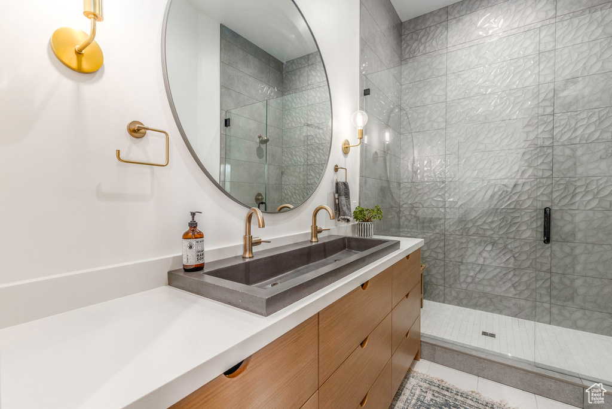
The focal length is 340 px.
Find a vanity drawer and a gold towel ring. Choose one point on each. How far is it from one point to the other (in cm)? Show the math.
Vanity drawer: pixel (352, 322), depth ≈ 128.5 cm
Gold towel ring: pixel (139, 133), depth ≈ 113.3 cm
Difference in the image plane ≈ 101.0 cm
Depth difference = 128.5 - 113.3 = 15.2 cm
Straight-line distance = sqrt(difference in the image plane^2 + depth difference^2) = sqrt(101.0^2 + 15.2^2) = 102.1 cm
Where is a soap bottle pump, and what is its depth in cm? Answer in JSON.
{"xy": [193, 247], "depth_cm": 119.0}
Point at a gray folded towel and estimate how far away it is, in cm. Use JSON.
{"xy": [342, 202], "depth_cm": 229.1}
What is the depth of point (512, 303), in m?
2.76
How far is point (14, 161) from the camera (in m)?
0.90
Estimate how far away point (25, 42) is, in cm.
92.4
